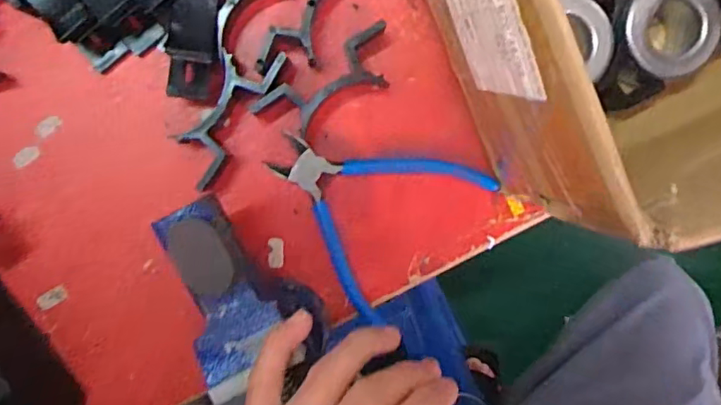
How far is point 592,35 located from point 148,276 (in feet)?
1.06

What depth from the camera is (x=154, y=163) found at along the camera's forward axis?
37.5 centimetres

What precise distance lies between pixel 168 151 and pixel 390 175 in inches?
5.89

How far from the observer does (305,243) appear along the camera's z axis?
38.5 centimetres

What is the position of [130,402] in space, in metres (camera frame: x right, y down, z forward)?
(-0.158, 0.138, 0.385)

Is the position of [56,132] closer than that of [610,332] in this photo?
Yes

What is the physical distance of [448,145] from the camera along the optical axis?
395 millimetres

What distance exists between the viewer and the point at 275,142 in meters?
0.38

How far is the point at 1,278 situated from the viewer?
0.36 metres

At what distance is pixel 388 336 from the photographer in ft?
0.95

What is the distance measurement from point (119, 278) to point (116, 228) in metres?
0.03

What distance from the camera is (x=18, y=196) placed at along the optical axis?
36.8 cm

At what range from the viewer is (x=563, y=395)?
0.62 meters

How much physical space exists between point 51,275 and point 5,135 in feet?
0.32

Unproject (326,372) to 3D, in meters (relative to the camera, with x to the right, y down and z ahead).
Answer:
(-0.016, 0.082, 0.270)

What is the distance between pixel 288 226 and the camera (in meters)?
0.38

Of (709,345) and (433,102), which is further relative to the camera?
(709,345)

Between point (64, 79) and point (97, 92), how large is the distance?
0.070 ft

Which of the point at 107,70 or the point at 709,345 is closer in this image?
the point at 107,70

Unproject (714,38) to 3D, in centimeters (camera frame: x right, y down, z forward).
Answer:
(21.7, -10.1, 34.4)

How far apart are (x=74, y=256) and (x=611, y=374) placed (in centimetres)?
54.3
